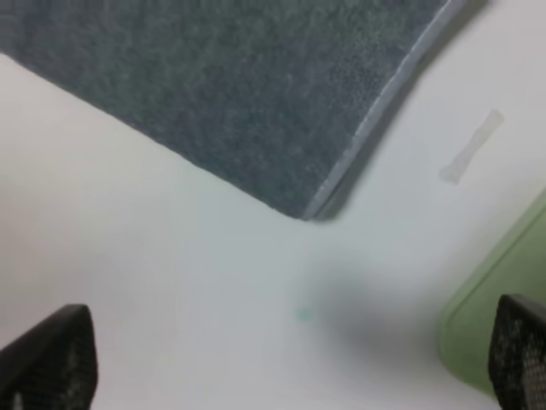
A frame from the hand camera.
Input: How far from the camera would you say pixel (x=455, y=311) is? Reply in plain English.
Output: The distance between the lens and pixel (x=455, y=311) is 28.3 centimeters.
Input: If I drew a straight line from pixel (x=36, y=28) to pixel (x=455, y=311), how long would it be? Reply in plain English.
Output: The direct distance between pixel (x=36, y=28) and pixel (x=455, y=311) works out to 24.7 centimeters.
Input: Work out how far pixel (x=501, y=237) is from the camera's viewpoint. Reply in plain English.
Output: From where the picture was taken, pixel (x=501, y=237) is about 26.6 centimeters away.
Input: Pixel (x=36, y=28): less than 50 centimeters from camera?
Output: Yes
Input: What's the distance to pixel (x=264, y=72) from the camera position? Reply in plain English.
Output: The distance between the lens and pixel (x=264, y=72) is 22.8 centimeters.
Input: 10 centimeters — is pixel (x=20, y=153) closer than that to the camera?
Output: No
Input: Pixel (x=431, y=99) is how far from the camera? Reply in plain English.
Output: In camera coordinates, pixel (x=431, y=99) has a depth of 24.1 centimeters.
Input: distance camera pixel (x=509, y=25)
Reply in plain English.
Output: The camera is separated from pixel (x=509, y=25) by 22.7 centimeters.
